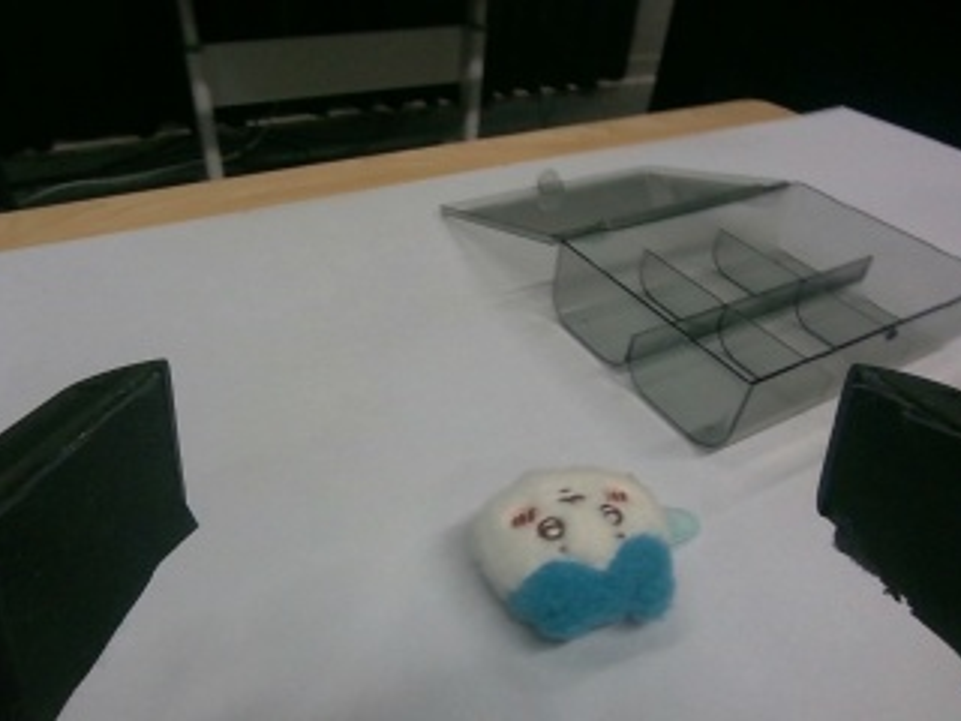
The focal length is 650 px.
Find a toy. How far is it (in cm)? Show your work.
Location: (581, 548)
Endpoints: (479, 561), (671, 549)
Apparent span = √((671 - 479)² + (561 - 549)²) = 192 px
Physical span ≈ 6.2 cm
Distance = focal length × physical span / apparent span = 650 × 6.2 / 192 = 21.0 cm
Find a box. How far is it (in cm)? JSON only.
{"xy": [776, 301], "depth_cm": 34.6}
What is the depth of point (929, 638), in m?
0.217
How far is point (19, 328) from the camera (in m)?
0.324
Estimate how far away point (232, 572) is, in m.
0.225
